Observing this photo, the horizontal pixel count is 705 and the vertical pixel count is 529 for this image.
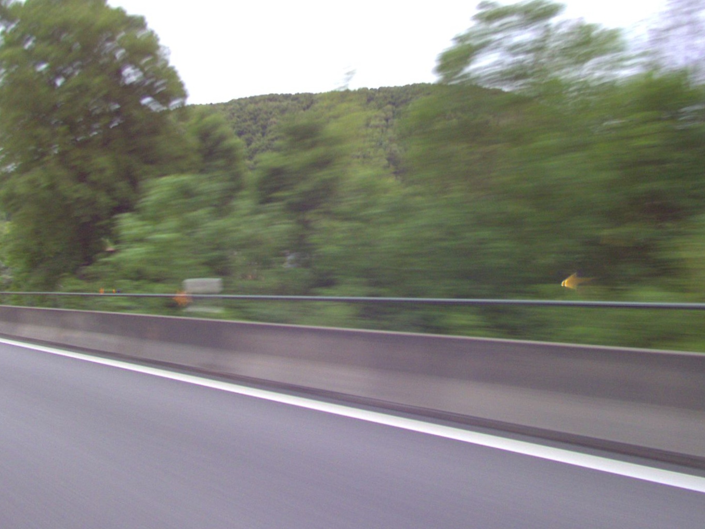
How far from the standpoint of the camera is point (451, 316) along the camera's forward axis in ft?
54.9

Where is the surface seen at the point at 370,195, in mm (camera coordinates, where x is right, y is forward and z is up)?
(710, 20545, 2642)

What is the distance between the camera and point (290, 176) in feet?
69.1

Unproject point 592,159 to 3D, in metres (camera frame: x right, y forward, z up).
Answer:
(7.95, 17.79, 3.36)

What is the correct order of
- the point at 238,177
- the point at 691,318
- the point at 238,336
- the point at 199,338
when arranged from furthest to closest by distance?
the point at 238,177
the point at 691,318
the point at 199,338
the point at 238,336

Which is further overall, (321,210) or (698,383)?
(321,210)

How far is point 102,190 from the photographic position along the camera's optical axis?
24551 millimetres

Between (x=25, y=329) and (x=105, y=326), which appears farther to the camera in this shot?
(x=25, y=329)

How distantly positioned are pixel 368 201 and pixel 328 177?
2.79 meters

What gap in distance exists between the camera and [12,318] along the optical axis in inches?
560

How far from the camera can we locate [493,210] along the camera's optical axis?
55.3 feet

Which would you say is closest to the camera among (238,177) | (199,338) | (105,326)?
(199,338)

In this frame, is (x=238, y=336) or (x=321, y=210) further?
(x=321, y=210)

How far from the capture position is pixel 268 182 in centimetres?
2168

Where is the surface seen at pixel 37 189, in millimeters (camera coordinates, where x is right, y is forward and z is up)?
(-13265, 21177, 3084)

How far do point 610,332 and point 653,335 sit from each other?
4.95 ft

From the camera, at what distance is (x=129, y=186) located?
27.0 metres

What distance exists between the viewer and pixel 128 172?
2662 cm

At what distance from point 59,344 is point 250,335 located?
6.69m

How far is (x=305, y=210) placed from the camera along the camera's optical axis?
68.1 ft

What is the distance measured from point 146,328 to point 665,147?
83.6 feet

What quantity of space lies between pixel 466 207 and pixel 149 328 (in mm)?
11213

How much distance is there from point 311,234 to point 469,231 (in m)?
7.43
